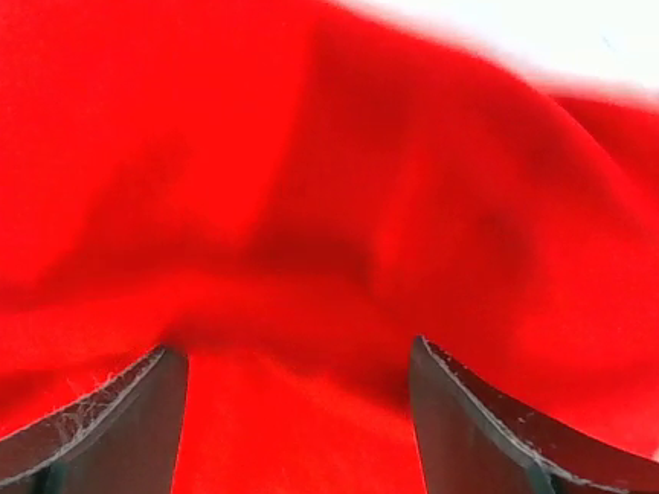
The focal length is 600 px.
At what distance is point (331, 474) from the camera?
0.190 metres

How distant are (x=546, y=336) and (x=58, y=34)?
0.483 ft

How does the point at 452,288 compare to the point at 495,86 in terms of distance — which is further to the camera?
the point at 452,288

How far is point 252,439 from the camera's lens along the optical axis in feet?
0.612

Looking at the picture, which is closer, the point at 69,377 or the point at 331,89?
the point at 331,89

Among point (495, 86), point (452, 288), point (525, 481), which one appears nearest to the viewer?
point (525, 481)

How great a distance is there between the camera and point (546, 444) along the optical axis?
0.274 feet

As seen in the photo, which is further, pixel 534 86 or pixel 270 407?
pixel 270 407

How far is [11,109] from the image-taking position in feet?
0.496

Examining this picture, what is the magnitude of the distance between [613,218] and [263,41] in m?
0.095

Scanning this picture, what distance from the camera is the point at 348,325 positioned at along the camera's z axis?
0.544 ft

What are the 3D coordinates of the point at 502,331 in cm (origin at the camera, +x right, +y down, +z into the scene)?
(4.7, 2.3, 16.4)

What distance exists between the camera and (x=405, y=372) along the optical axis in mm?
171

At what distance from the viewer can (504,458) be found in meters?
0.080

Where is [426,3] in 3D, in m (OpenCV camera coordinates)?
(0.022, -0.054, 0.137)

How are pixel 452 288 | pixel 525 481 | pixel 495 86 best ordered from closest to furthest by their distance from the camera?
pixel 525 481
pixel 495 86
pixel 452 288

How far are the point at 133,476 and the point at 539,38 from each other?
12.4cm

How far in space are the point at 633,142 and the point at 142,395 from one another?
0.401ft

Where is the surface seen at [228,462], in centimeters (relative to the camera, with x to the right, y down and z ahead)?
(-3.3, 7.0, 19.0)

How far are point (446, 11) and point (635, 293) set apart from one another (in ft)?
0.281

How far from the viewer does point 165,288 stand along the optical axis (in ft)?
0.544

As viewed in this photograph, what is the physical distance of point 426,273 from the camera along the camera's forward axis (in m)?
0.160

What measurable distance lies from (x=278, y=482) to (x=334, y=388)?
0.045 m
